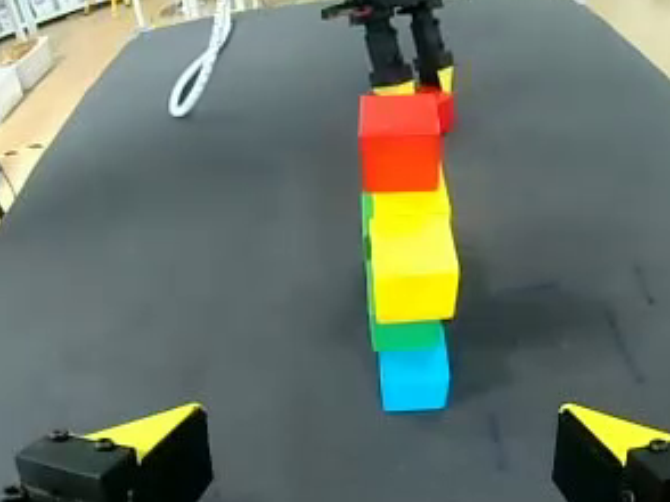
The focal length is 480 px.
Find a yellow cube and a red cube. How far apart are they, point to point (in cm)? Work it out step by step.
Yellow cube: at (413, 249), depth ≈ 17.5 cm
Red cube: at (397, 128), depth ≈ 17.7 cm
Gap in the image plane ≈ 4.6 cm
Depth gap = 17.7 - 17.5 = 0.2 cm
Total distance = sqrt(gap in the image plane^2 + depth gap^2) = sqrt(4.6^2 + 0.2^2) = 4.6 cm
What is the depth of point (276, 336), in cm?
25.1
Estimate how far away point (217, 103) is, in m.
0.427
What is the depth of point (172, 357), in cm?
24.1
